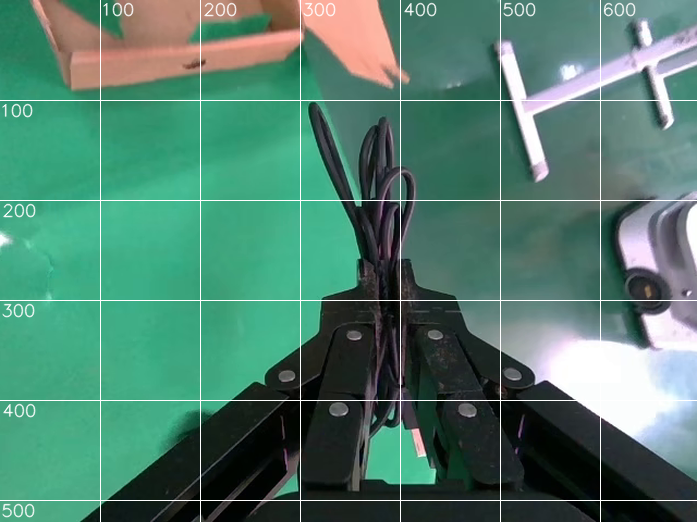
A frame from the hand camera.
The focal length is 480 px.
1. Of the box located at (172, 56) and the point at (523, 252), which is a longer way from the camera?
The point at (523, 252)
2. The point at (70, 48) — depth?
~34.6 centimeters
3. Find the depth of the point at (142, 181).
~36.0 centimeters
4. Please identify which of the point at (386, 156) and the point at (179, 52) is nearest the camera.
The point at (386, 156)
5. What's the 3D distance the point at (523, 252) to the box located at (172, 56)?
~42.6 centimeters
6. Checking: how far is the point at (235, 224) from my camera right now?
~39.4 centimeters
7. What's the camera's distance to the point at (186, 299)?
~37.1 centimeters
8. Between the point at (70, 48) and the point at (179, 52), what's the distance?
~8.4 centimeters
